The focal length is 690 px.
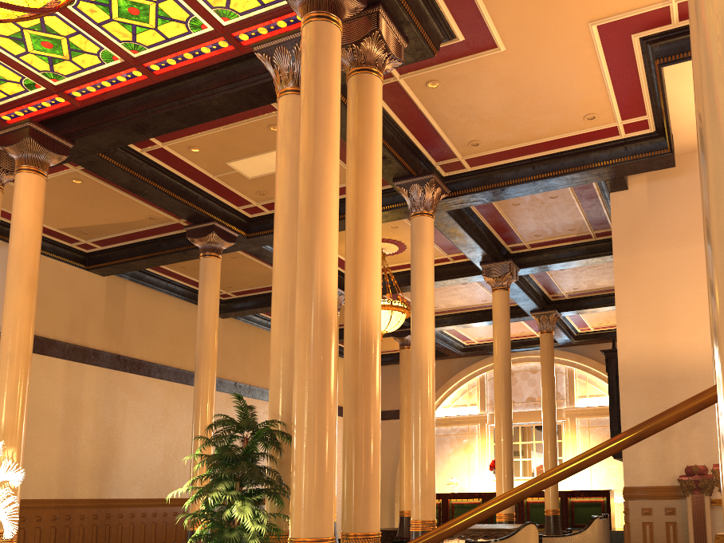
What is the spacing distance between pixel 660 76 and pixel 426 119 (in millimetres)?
2950

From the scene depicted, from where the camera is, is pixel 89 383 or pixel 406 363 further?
pixel 406 363

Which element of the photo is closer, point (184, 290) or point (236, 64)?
point (236, 64)

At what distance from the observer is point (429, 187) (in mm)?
10464

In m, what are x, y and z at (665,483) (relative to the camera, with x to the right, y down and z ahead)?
(4.37, 2.98, 9.24)

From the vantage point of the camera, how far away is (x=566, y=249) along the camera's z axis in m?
13.9

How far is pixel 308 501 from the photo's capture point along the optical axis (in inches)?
205

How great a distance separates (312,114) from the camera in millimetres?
6263

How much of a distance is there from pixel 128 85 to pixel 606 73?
18.7 feet

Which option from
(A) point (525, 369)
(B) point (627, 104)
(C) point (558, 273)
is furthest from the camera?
(A) point (525, 369)

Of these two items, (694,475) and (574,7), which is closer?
(574,7)

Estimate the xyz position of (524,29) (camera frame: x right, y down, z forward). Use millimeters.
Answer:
(1737, -2572, 7955)

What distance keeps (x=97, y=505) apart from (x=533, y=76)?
36.9 ft

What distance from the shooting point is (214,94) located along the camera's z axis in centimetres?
875

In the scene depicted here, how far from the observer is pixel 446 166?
10.9 m

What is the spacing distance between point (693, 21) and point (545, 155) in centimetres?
993

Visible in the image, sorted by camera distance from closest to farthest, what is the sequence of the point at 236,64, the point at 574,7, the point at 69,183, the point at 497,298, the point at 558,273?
the point at 574,7 < the point at 236,64 < the point at 69,183 < the point at 497,298 < the point at 558,273

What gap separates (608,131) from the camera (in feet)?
32.3

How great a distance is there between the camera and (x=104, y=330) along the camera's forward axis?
14825 mm

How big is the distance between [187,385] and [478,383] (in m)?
9.97

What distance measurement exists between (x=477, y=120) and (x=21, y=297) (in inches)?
243

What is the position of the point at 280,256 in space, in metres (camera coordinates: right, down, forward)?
(-0.80, -0.13, 7.06)

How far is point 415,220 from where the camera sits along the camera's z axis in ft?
34.4
